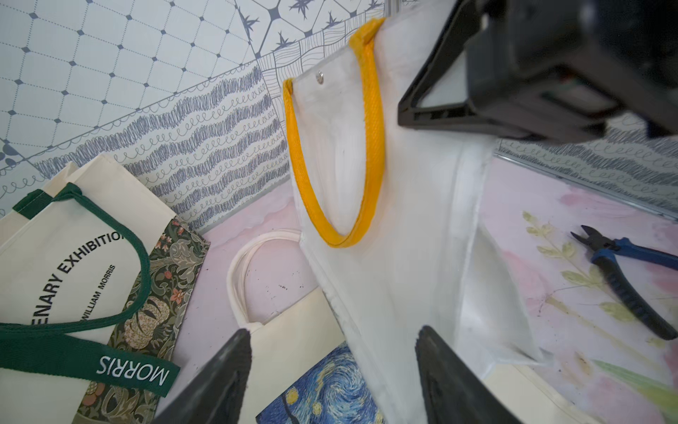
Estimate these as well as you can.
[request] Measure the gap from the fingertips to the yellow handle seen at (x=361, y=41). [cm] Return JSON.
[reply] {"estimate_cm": 17.0}
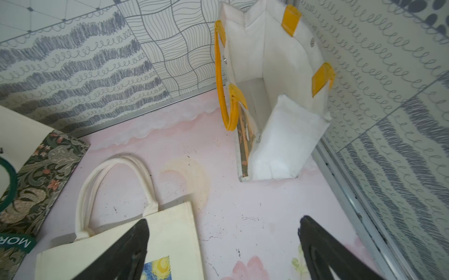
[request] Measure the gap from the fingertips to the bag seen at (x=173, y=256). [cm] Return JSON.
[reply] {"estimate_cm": 32.6}
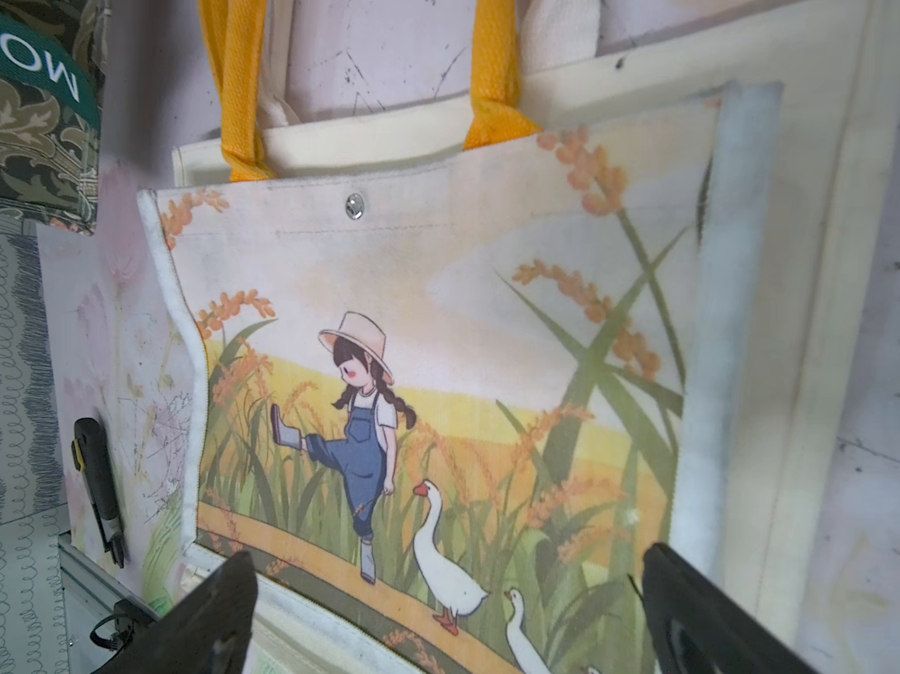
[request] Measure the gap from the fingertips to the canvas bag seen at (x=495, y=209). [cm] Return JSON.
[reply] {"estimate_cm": 11.7}
